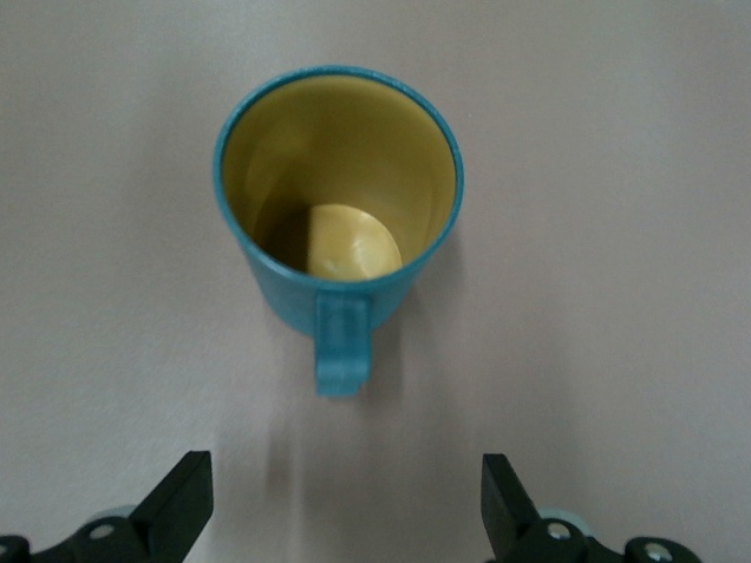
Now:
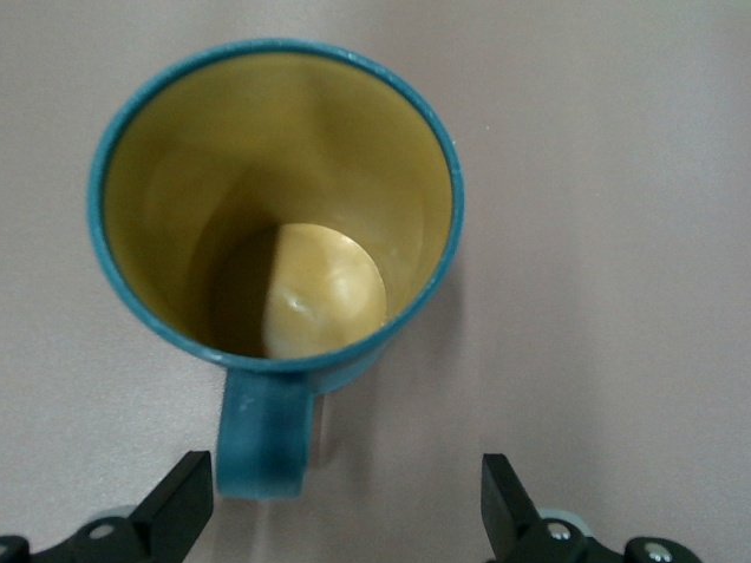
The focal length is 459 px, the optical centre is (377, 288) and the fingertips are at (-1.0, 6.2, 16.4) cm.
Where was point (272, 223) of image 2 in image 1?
[304, 206]
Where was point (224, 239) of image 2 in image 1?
[273, 218]
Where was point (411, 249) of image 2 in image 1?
[421, 221]
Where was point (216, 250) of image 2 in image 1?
[267, 227]
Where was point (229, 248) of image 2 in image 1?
[275, 226]
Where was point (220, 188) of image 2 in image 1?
[275, 176]
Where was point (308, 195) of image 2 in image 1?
[335, 179]
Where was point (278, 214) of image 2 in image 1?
[309, 198]
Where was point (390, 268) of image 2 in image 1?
[403, 235]
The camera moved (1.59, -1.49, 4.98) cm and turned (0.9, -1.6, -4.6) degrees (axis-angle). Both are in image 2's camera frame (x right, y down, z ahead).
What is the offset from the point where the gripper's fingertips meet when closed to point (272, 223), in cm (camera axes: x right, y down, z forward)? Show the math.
Same point in image 1: (304, 206)
Lens distortion: small
Corrected for the turn = (304, 206) rotated by (-0.9, 1.6, 4.6) degrees = (324, 209)
Disparity in x = 324 − 272 = 52 px
Pixels from centre = 324 − 377 = -53 px
Depth = (focal length × move right − pixels from centre × move ahead) / disparity = (459 × 1.59 − (-53) × 4.98) / 52 = (729.81 − (-263.94)) / 52 = 993.75 / 52 = 19.1 cm
Right of the camera = (x − centre x) × depth / focal length = (272 − 377) × 19.1 / 459 = -4.4 cm
Down from the camera = (y − centre y) × depth / focal length = (223 − 288) × 19.1 / 459 = -2.7 cm
Offset = (right, down, depth) − fingertips = (-4.4, -2.7, 19.1) − (-1.0, 6.2, 16.4) = (-3.4, -8.9, 2.7) cm
Between the fingers? no
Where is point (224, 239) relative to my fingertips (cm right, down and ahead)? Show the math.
Same point in image 1: (273, 218)
Lens distortion: small
Corrected for the turn = (273, 218) rotated by (-0.9, 1.6, 4.6) degrees = (292, 218)
Disparity in x = 292 − 224 = 68 px
Pixels from centre = 292 − 377 = -85 px
Depth = (focal length × move right − pixels from centre × move ahead) / disparity = (459 × 1.59 − (-85) × 4.98) / 68 = (729.81 − (-423.3)) / 68 = 1153.11 / 68 = 17.0 cm
Right of the camera = (x − centre x) × depth / focal length = (224 − 377) × 17.0 / 459 = -5.7 cm
Down from the camera = (y − centre y) × depth / focal length = (239 − 288) × 17.0 / 459 = -1.8 cm
Offset = (right, down, depth) − fingertips = (-5.7, -1.8, 17.0) − (-1.0, 6.2, 16.4) = (-4.7, -8.0, 0.6) cm
Between the fingers? no
